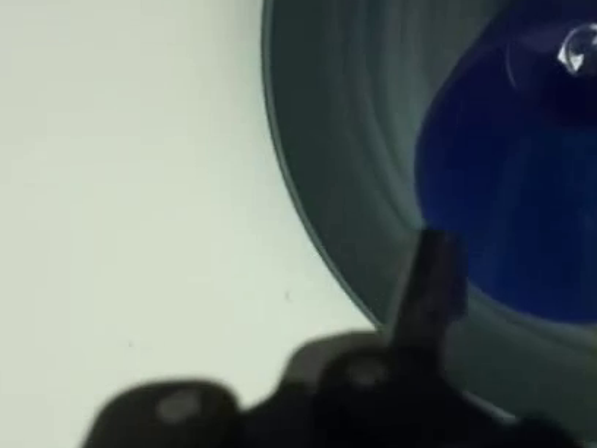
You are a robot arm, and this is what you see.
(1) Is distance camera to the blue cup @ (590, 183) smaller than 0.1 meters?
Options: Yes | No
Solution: No
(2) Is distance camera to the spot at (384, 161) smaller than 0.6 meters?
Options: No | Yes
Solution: Yes
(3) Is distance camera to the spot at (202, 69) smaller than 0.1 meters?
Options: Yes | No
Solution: No
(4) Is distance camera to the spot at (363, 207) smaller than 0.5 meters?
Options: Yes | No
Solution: Yes
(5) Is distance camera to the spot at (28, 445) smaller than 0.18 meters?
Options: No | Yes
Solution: No
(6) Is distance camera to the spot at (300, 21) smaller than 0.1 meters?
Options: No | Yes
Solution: No
